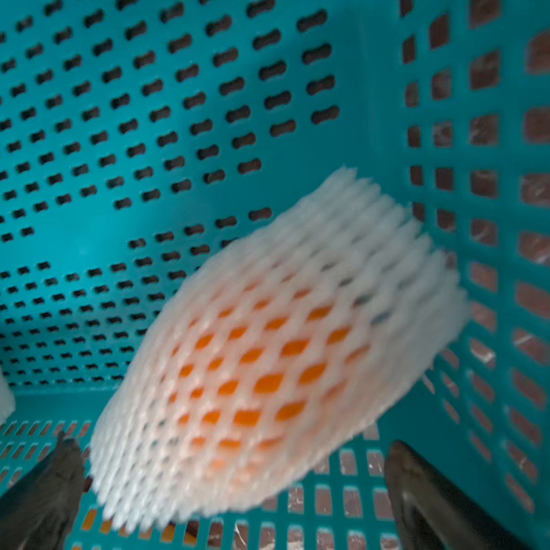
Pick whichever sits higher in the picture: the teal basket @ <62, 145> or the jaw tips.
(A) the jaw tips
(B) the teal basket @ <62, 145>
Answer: B
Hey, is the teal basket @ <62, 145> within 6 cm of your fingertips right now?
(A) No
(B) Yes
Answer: A
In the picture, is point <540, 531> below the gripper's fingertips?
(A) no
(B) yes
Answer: B
